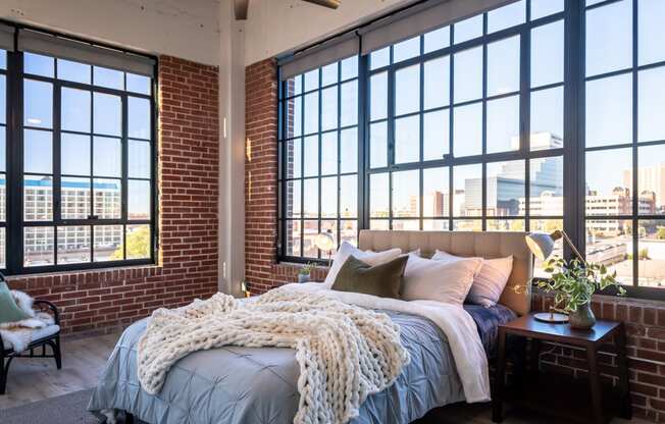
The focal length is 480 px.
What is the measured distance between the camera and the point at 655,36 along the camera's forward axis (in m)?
3.10

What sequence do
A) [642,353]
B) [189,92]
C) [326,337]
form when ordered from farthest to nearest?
[189,92], [642,353], [326,337]

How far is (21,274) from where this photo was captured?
15.3ft

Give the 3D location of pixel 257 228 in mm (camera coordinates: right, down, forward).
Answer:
(-906, 203, 5785)

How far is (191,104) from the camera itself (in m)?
5.71

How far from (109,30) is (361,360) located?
183 inches

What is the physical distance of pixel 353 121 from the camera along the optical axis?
495 centimetres

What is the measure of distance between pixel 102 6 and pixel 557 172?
4.77 metres

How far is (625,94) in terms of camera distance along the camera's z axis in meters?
3.21

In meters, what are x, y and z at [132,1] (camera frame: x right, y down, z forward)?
(-2.20, -2.31, 5.25)

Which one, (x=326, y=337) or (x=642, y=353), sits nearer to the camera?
(x=326, y=337)

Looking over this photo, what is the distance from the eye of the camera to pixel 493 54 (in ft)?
12.6

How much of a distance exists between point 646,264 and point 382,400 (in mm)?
2066

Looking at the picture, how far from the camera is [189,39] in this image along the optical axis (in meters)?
5.67

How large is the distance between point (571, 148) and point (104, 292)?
462 cm

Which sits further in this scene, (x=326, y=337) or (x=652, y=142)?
(x=652, y=142)

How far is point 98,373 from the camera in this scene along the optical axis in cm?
383

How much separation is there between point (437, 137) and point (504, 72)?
76 centimetres

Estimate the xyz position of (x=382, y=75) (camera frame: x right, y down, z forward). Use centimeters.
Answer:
(49, -133, 469)

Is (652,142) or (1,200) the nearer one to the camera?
(652,142)

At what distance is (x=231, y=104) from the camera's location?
583cm

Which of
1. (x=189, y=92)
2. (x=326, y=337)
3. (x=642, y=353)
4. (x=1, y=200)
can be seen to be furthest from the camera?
(x=189, y=92)

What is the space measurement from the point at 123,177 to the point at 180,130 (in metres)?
0.83
